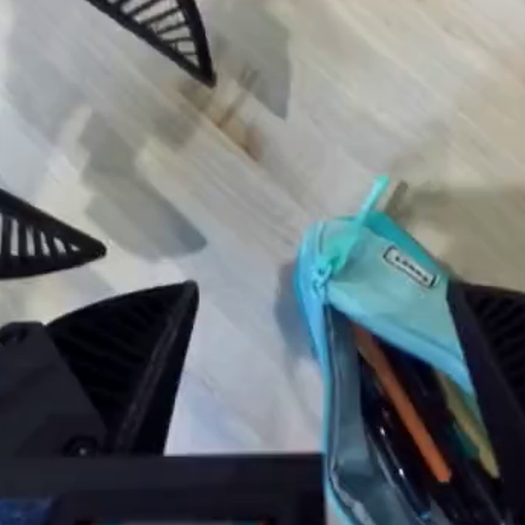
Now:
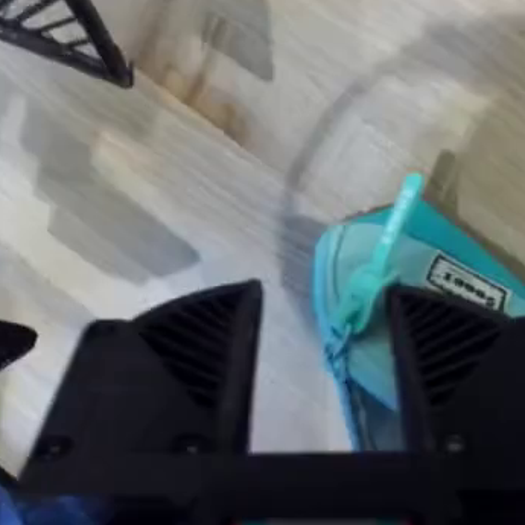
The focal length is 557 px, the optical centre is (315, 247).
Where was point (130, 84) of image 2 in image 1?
[211, 87]
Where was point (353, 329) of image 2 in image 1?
[332, 269]
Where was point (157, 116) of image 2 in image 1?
[194, 133]
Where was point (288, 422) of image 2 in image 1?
[256, 387]
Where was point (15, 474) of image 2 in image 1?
out of view
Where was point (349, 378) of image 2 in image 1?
[325, 302]
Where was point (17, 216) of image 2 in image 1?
[60, 198]
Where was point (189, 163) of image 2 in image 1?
[212, 170]
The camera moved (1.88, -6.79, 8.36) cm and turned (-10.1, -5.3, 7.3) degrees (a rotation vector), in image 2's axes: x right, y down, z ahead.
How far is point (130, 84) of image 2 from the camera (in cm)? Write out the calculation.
Same point in image 1: (211, 87)
Lens distortion: small
Without the rotation = (211, 87) rotated by (10.1, 5.3, -7.3) degrees = (232, -10)
Parallax in x = 232 - 130 = 102 px
Pixels from centre = 232 - 315 = -83 px
Depth = (focal length * move right - pixels from centre * move ahead) / parallax = (557 * 1.88 - (-83) * 8.36) / 102 = (1047.16 - (-693.88)) / 102 = 1741.04 / 102 = 17.1 cm
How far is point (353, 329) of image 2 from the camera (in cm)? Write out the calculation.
Same point in image 1: (332, 269)
Lens distortion: small
Without the rotation = (332, 269) rotated by (10.1, 5.3, -7.3) degrees = (381, 165)
Parallax in y = 165 - 329 = -164 px
Pixels from centre = 165 - 247 = -82 px
Depth = (focal length * move down - pixels from centre * move ahead) / parallax = (557 * (-6.79) - (-82) * 8.36) / (-164) = (-3782.03 - (-685.52)) / (-164) = -3096.51 / (-164) = 18.9 cm
